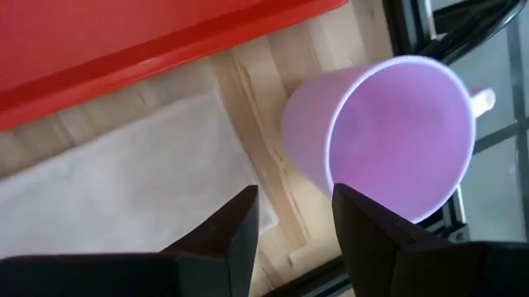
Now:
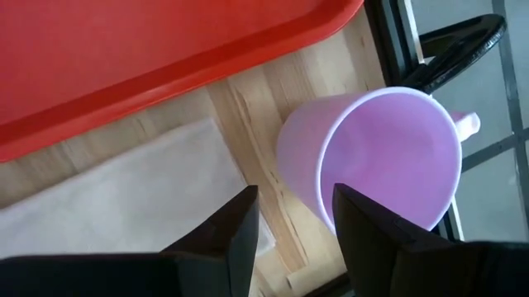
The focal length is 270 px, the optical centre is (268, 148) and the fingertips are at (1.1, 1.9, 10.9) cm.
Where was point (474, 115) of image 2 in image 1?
[489, 91]
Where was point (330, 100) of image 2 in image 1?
[337, 73]
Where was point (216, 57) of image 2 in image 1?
[219, 26]
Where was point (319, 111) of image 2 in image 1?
[326, 85]
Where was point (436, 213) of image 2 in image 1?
[441, 195]
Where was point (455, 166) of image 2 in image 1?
[467, 143]
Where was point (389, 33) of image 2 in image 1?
[402, 3]
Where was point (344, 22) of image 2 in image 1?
out of view
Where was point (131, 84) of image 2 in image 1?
[131, 53]
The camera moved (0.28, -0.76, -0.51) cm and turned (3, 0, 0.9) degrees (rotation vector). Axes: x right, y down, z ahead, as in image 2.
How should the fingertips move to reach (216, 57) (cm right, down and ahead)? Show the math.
Match in image 1: (219, 26)
Lens distortion: small
Corrected for the turn = (219, 26) rotated by (-3, 0, -0.9) degrees = (218, 43)
Disparity in y = 43 − 57 = -14 px
Pixels from centre = 43 − 148 = -105 px
Depth = (focal length × move down − pixels from centre × move ahead) / disparity = (270 × (-0.76) − (-105) × (-0.51)) / (-14) = (-205.2 − 53.55) / (-14) = -258.75 / (-14) = 18.5 cm
Right of the camera = (x − centre x) × depth / focal length = (216 − 268) × 18.5 / 270 = -3.6 cm
Down from the camera = (y − centre y) × depth / focal length = (57 − 148) × 18.5 / 270 = -6.2 cm
From the fingertips = (right, down, depth) − fingertips = (-3.6, -6.2, 18.5) − (1.1, 1.9, 10.9) = (-4.7, -8.1, 7.6) cm
If I closed now, would that point be between the fingertips? no
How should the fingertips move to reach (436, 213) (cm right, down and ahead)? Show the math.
Match in image 1: (441, 195)
Lens distortion: small
Corrected for the turn = (441, 195) rotated by (-3, 0, -0.9) degrees = (444, 207)
Disparity in x = 444 − 436 = 8 px, too small to triangulate
Depth ≈ 15.0 cm
Right of the camera = (x − centre x) × depth / focal length = (436 − 268) × 15.0 / 270 = 9.3 cm
Down from the camera = (y − centre y) × depth / focal length = (213 − 148) × 15.0 / 270 = 3.6 cm
From the fingertips = (right, down, depth) − fingertips = (9.3, 3.6, 15.0) − (1.1, 1.9, 10.9) = (8.2, 1.7, 4.1) cm
If I closed now, would that point be between the fingertips? no
